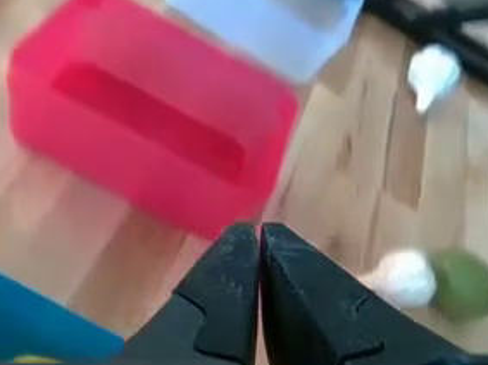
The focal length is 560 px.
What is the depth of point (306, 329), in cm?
7.0
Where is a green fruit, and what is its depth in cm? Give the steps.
Position in the image: (469, 290)
Opposite edges: (463, 251), (466, 320)
Size in the image = sqrt((466 - 463)^2 + (320 - 251)^2) = 69 px
Real size ≈ 5.1 cm
Distance from the camera = focal length * real size / size in the image = 560 * 5.1 / 69 = 41.4 cm
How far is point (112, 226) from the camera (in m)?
0.369
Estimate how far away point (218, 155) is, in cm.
44.8
